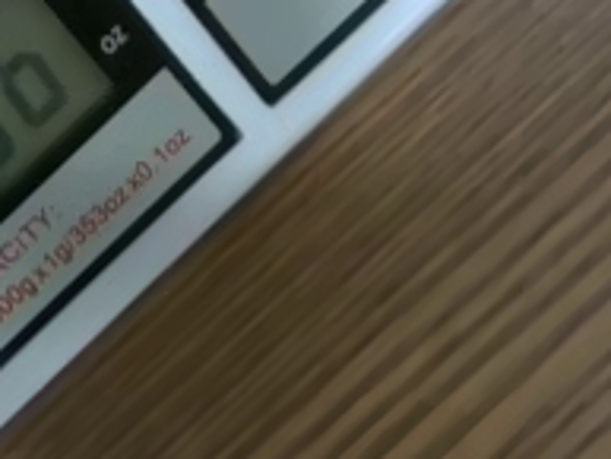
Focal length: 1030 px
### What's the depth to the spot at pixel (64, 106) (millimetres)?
Its depth is about 132 millimetres.

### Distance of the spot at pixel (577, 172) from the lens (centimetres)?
Looks like 17.7 centimetres.

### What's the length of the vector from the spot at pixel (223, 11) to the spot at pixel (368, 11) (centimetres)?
About 2.0 centimetres, straight-line.

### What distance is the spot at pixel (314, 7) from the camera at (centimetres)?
About 14.3 centimetres.

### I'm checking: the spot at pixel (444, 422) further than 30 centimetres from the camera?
No.

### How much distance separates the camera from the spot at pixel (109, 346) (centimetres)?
15.4 centimetres from the camera.

